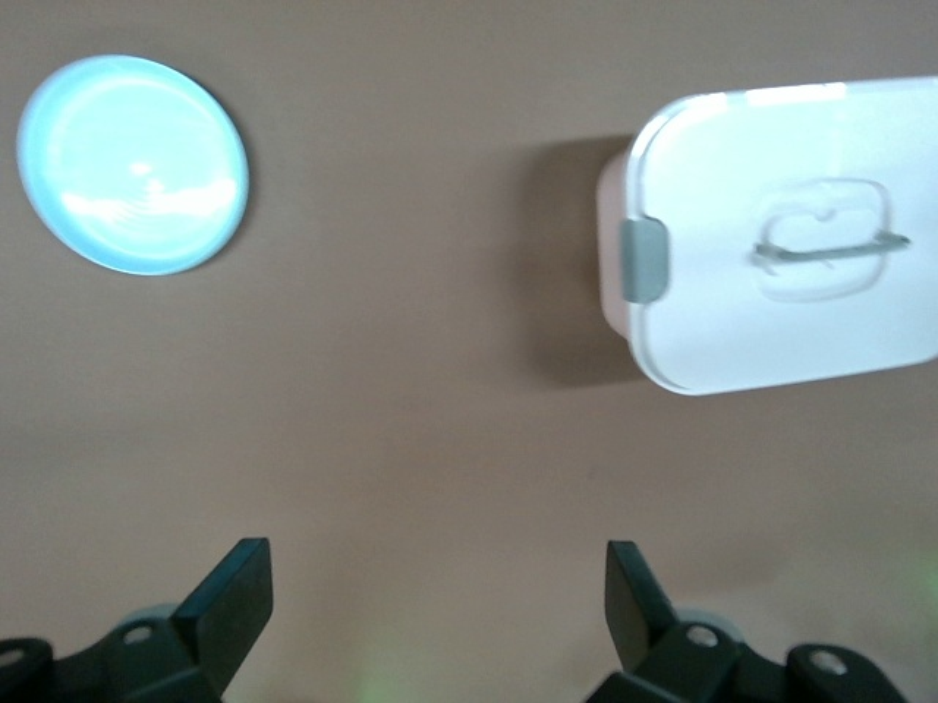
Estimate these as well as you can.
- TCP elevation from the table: 435 millimetres
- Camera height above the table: 580 millimetres
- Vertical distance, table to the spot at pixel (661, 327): 154 millimetres
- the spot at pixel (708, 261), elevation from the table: 154 millimetres
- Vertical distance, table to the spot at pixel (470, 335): 0 millimetres
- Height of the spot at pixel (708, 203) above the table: 154 millimetres
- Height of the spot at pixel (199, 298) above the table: 0 millimetres
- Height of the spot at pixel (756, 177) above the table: 154 millimetres
